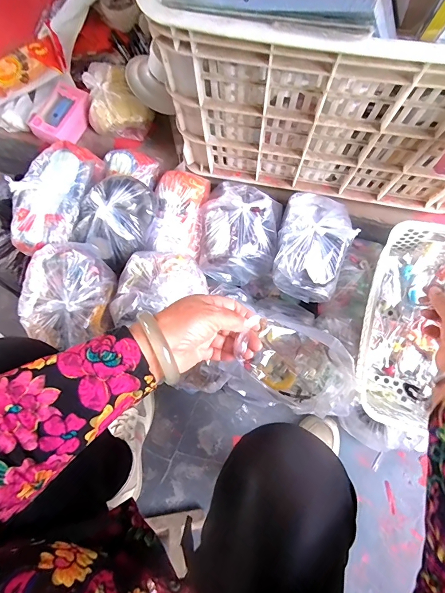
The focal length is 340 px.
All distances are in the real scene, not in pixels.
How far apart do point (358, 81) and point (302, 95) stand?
0.063 metres

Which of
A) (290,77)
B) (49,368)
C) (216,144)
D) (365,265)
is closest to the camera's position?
(49,368)

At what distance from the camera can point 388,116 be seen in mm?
400

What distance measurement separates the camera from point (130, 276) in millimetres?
511

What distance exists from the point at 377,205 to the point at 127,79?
0.499 m

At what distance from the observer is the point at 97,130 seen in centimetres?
64.4

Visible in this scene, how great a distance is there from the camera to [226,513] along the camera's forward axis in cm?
31.1

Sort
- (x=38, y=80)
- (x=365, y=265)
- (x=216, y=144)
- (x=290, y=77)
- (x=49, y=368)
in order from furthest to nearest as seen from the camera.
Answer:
1. (x=38, y=80)
2. (x=365, y=265)
3. (x=216, y=144)
4. (x=290, y=77)
5. (x=49, y=368)

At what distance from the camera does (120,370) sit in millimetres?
287

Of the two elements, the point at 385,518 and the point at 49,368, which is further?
the point at 385,518

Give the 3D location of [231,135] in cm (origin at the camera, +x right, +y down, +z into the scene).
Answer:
(1.3, -23.9, 50.6)

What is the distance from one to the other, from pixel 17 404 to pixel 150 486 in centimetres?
52.1

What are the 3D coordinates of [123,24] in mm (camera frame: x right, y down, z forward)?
(-203, -557, 698)

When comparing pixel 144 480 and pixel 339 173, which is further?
pixel 144 480

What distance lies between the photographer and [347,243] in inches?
21.03

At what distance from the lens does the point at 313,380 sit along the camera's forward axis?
494 millimetres

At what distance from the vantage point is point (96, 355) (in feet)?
0.938

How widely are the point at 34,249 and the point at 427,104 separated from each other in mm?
559

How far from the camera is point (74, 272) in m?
0.495

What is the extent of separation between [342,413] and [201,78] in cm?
54.7

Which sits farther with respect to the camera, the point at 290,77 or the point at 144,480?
the point at 144,480

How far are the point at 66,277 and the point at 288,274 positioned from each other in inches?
13.15

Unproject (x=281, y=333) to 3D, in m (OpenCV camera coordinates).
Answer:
(0.088, 0.055, 0.509)
